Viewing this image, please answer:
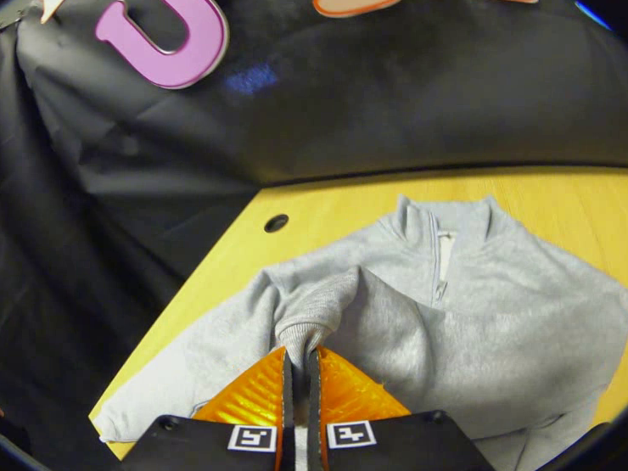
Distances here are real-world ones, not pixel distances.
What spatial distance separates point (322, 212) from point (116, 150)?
0.526 m

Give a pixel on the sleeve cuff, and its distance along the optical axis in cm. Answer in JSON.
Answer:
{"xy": [306, 321], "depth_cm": 13.7}

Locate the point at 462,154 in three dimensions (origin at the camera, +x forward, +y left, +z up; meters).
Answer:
(0.372, -0.239, 0.146)

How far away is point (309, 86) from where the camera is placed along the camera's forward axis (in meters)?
0.355

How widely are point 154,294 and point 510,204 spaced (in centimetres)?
102.4

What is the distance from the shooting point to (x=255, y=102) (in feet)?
1.295

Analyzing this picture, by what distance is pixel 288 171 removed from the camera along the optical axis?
20.70 inches

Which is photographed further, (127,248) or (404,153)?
(127,248)

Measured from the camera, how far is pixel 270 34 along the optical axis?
28.3 cm

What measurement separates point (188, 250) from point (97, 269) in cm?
31.0

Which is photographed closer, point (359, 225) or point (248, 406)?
point (248, 406)

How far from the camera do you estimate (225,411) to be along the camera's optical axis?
0.231 feet

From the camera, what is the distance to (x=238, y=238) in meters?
0.565

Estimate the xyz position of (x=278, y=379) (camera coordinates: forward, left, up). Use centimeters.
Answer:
(9.6, 1.3, -6.7)

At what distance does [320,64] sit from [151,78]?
0.319m

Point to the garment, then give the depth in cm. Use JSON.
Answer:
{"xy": [480, 304], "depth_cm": 23.9}

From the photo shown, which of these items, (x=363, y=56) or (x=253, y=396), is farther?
(x=363, y=56)

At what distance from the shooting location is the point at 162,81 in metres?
0.364

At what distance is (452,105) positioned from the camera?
0.311 m
